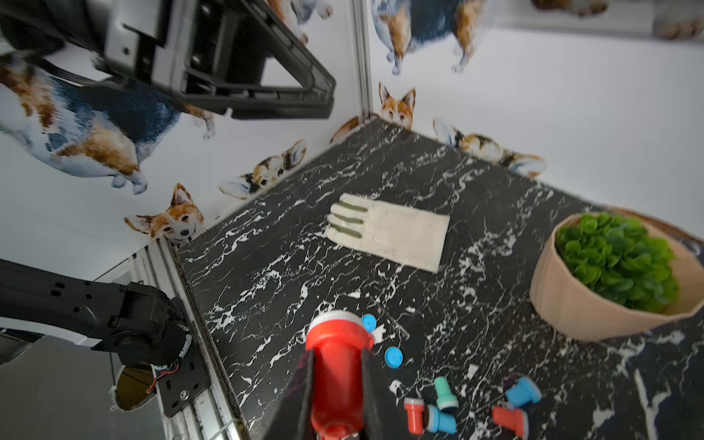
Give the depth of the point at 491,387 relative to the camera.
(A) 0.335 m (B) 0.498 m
A
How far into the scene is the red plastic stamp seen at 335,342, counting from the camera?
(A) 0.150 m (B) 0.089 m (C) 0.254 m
B
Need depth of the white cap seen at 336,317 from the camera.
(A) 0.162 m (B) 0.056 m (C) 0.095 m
C
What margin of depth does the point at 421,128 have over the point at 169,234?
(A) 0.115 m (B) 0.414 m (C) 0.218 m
A
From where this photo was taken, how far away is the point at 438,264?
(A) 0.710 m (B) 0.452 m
B
